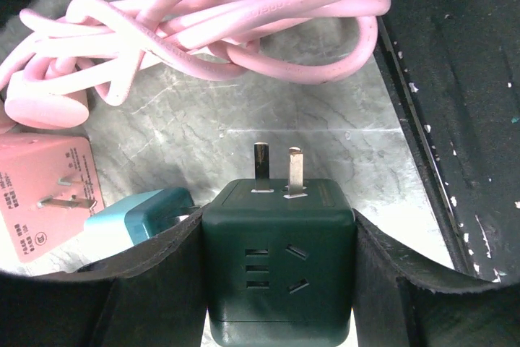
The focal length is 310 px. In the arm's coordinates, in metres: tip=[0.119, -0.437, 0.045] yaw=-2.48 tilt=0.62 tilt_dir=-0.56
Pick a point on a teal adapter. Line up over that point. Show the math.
Teal adapter: at (279, 225)
Where the gripper would land: (283, 212)
Offset right in the picture ≈ 0.009 m
Offset up in the picture ≈ 0.013 m, ignoring height (the point only appears below the landing spot because of the viewpoint)
Picture right, in the arm's axes = (cos(yaw), sin(yaw)) = (cos(-2.48), sin(-2.48)) = (-0.789, -0.614)
Picture up, in the arm's axes = (-sin(yaw), cos(yaw)) = (0.614, -0.789)
Move = offset right * picture right + offset up * picture up = 0.009 * (-0.789, -0.614) + 0.013 * (0.614, -0.789) = (0.001, -0.016) m
New position = tip + move = (0.119, -0.437) + (0.001, -0.016) = (0.120, -0.453) m
Distance to move = sqrt(0.001^2 + (-0.016)^2) = 0.016 m
Already lined up (within 0.02 m)? 0.016 < 0.02, so yes
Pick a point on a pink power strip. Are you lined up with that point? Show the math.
Pink power strip: at (45, 184)
Where the gripper would land: (283, 212)
Offset right in the picture ≈ -0.136 m
Offset up in the picture ≈ 0.003 m
Picture right, in the arm's axes = (cos(yaw), sin(yaw)) = (cos(-2.48), sin(-2.48)) = (-0.789, -0.614)
Picture up, in the arm's axes = (-sin(yaw), cos(yaw)) = (0.614, -0.789)
Move = offset right * picture right + offset up * picture up = -0.136 * (-0.789, -0.614) + 0.003 * (0.614, -0.789) = (0.109, 0.081) m
New position = tip + move = (0.119, -0.437) + (0.109, 0.081) = (0.228, -0.356) m
Distance to move = sqrt(0.109^2 + 0.081^2) = 0.136 m
Lined up (within 0.02 m)? 0.136 >= 0.02, so no
